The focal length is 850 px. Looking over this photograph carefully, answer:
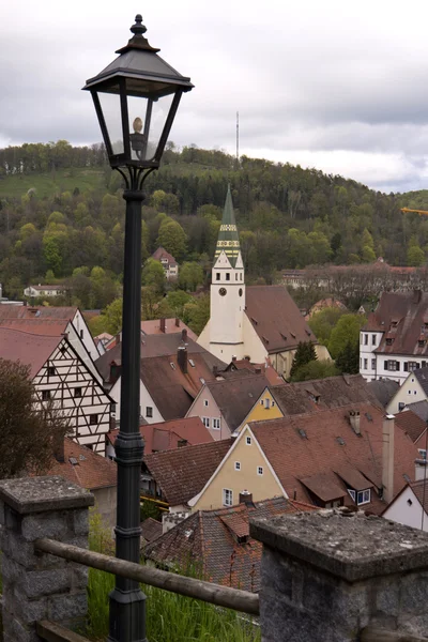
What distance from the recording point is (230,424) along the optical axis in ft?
119

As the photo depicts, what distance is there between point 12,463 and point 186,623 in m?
15.5

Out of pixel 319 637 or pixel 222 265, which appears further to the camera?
pixel 222 265

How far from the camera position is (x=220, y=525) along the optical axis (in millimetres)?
17281

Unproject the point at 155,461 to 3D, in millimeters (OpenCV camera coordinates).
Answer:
(-1833, 4422, 26656)

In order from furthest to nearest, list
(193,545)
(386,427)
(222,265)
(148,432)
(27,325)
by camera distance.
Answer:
(222,265) → (27,325) → (148,432) → (386,427) → (193,545)

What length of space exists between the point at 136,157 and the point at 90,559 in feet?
6.99

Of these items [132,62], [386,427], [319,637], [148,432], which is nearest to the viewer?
[319,637]

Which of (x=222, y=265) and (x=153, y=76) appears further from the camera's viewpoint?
(x=222, y=265)

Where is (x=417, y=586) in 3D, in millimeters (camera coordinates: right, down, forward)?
(685, 894, 2852)

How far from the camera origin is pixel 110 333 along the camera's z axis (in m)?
70.2

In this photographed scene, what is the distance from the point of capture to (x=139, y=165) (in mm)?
4621

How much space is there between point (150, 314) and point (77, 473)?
157 ft

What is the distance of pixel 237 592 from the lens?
11.1ft

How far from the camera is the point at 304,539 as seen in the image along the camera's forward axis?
2.86 m

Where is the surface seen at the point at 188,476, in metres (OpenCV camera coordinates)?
(-0.80, 4.98, 27.11)

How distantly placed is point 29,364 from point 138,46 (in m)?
24.3

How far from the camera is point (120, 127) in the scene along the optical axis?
15.1 ft

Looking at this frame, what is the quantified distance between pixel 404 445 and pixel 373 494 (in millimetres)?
3122

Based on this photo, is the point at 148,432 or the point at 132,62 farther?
the point at 148,432

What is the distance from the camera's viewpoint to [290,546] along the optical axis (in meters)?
2.89

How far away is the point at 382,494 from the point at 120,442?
2360 cm

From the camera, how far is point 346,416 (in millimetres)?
29531
